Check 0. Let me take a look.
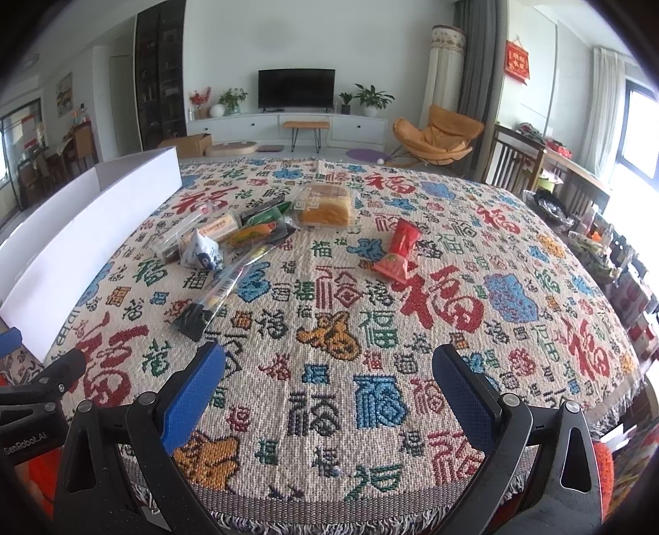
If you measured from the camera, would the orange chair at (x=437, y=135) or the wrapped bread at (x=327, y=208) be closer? The wrapped bread.
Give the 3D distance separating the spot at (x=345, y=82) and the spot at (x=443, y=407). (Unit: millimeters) 3130 millimeters.
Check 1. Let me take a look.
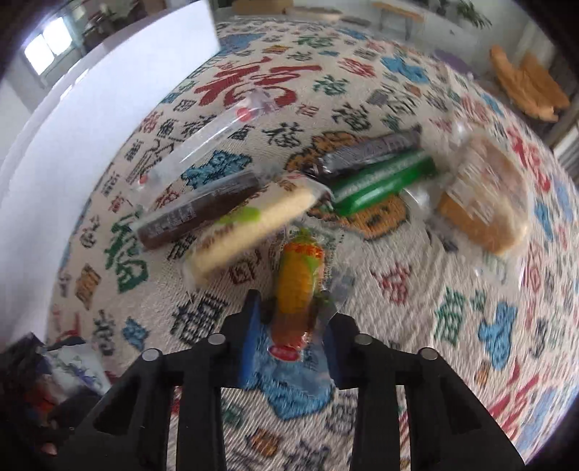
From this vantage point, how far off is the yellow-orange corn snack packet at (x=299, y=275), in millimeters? 115 millimeters.
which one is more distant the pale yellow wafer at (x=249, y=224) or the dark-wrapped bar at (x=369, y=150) The dark-wrapped bar.
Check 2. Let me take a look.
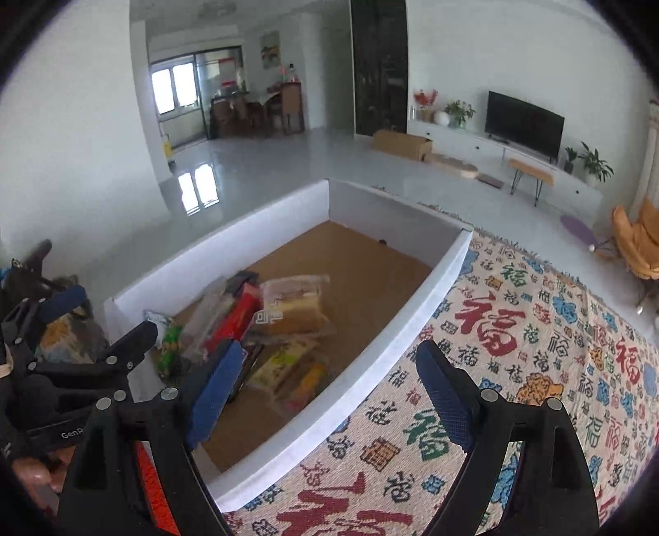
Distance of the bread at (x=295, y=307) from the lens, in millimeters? 288 millimeters.
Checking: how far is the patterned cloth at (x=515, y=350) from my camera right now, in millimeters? 296 millimeters.
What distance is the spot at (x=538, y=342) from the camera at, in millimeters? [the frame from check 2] 297 millimeters.
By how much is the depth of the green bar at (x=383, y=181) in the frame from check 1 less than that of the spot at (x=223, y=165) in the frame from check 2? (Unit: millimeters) 2656 millimeters.
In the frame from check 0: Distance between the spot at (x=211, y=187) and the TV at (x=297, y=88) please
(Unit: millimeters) 2663 millimeters.
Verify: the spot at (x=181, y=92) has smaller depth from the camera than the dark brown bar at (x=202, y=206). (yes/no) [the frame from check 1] No.
